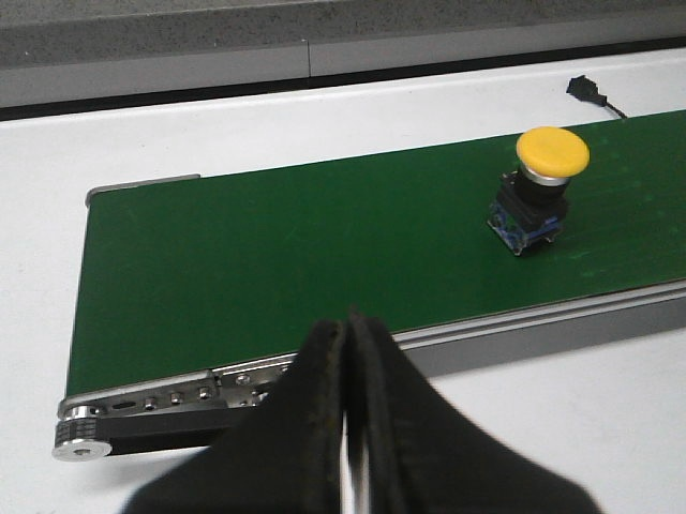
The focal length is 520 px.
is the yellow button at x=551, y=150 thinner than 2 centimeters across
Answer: no
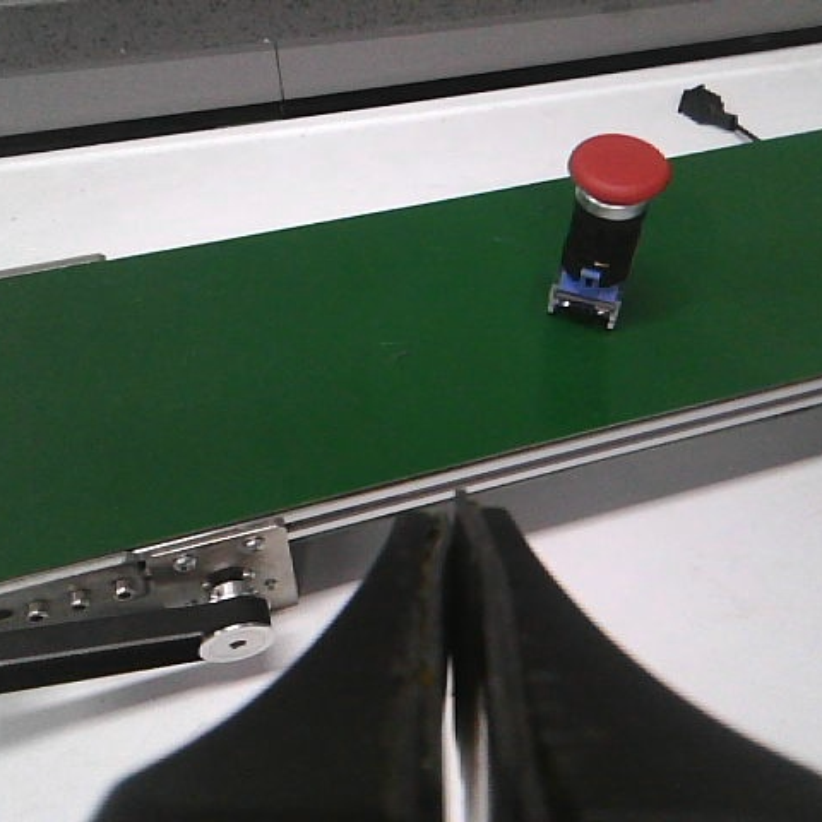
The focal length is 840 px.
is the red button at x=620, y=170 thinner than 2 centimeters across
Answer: no
